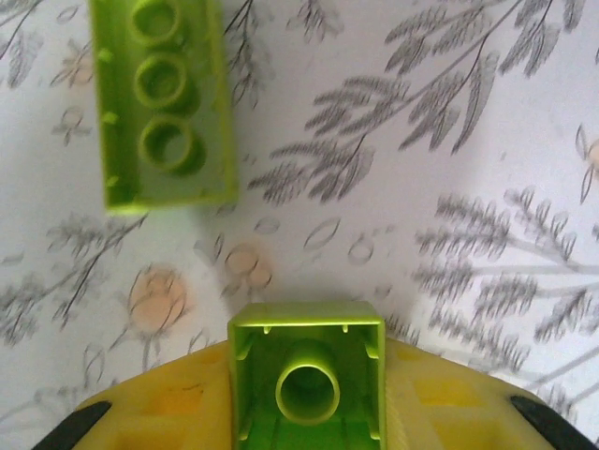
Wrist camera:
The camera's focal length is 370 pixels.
[request] Work out how far the surface at column 301, row 155 is from the surface at column 394, row 408.
A: 9 millimetres
B: 64 millimetres
C: 34 millimetres
D: 18 millimetres
[reply] B
[request] What's the range from the camera to the surface at column 301, row 155?
A: 99 millimetres
B: 144 millimetres
C: 209 millimetres
D: 304 millimetres
[reply] A
[request] How far off is the surface at column 560, row 195 from the surface at column 128, row 315?
A: 120 millimetres
B: 59 millimetres
[reply] A
[request] Estimate how far from the lens the surface at column 170, row 400 is.
A: 73 millimetres
B: 22 millimetres
C: 40 millimetres
D: 12 millimetres
[reply] A
[request] How far is the surface at column 128, row 315 from me, looking through this camera?
A: 48 millimetres
B: 100 millimetres
[reply] B
[request] How far does the camera sit from the surface at column 76, row 333?
A: 101 millimetres
B: 170 millimetres
[reply] A
[request] closer to camera: the surface at column 394, row 408 or the surface at column 181, row 102?
A: the surface at column 394, row 408
B: the surface at column 181, row 102
[reply] A
[request] For this image, determine the depth of the surface at column 560, row 195.
A: 195 millimetres
B: 94 millimetres
C: 22 millimetres
D: 46 millimetres
[reply] B
